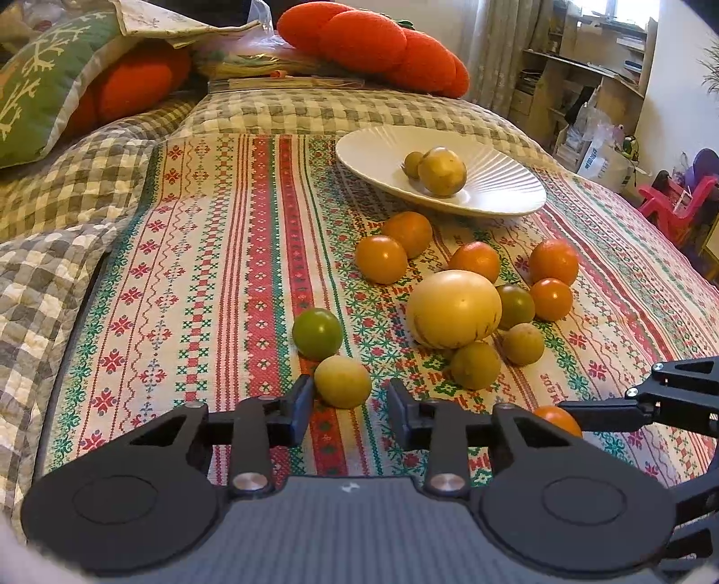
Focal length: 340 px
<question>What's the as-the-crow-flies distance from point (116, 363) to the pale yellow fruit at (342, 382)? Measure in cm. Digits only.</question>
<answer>14.0</answer>
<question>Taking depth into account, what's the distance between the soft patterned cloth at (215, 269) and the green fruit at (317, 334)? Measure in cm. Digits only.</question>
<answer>10.8</answer>
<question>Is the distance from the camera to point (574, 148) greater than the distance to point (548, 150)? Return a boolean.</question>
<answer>false</answer>
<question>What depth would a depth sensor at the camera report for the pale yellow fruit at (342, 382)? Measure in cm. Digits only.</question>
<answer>15.5</answer>
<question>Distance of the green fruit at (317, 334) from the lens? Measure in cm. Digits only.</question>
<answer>17.3</answer>
